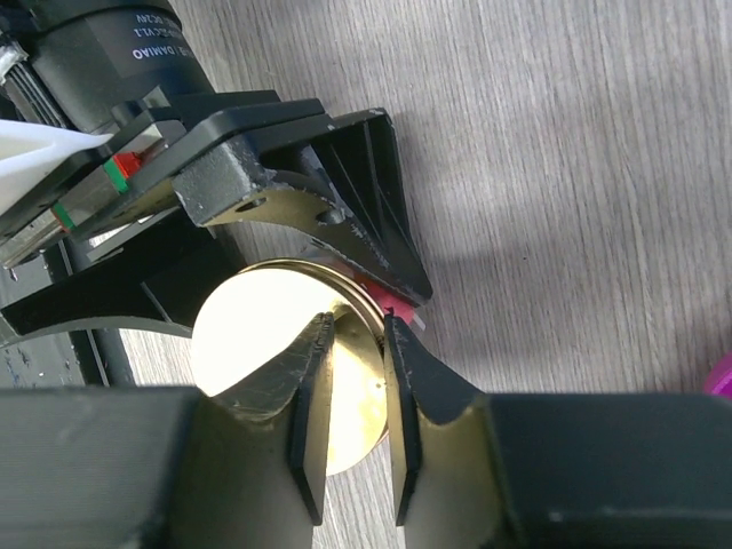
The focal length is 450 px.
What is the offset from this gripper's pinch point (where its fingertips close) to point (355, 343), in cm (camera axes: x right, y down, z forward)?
(-0.2, 0.6, 0.4)

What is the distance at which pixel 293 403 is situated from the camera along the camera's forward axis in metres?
0.077

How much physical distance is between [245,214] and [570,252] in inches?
5.40

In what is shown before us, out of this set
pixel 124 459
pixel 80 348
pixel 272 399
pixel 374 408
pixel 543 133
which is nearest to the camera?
pixel 124 459

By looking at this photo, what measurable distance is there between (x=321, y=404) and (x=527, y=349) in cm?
12.5

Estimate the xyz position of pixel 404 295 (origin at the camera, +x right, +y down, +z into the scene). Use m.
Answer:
(0.015, 0.009, 0.180)

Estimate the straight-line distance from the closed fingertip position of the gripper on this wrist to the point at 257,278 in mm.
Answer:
41

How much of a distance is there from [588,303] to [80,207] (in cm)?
18.4

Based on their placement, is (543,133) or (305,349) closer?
(305,349)

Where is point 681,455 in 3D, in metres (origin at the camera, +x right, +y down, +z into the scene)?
(0.022, 0.013, 0.032)

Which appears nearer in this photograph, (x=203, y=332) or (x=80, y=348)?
(x=203, y=332)

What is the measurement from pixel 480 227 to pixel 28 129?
0.516 ft

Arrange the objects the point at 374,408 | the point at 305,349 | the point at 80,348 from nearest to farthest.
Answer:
the point at 305,349, the point at 374,408, the point at 80,348

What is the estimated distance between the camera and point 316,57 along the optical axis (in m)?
0.200

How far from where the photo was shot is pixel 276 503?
64 mm

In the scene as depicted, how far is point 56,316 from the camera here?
0.157 meters

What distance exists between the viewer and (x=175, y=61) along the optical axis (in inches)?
5.35

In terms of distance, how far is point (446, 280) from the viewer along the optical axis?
204 mm

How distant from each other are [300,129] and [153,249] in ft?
0.366

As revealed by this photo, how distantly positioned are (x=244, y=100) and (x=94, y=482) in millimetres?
135

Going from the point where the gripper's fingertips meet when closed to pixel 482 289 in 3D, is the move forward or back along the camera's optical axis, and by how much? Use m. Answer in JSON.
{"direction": "forward", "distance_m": 0.050}

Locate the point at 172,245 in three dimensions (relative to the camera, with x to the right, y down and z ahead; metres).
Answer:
(-0.088, -0.013, 0.201)

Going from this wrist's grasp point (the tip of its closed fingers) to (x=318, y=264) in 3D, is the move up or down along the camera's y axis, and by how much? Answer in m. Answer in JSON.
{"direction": "up", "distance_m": 0.021}

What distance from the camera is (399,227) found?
0.186 m

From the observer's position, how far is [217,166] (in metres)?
0.094

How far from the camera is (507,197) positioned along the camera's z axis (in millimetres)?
188
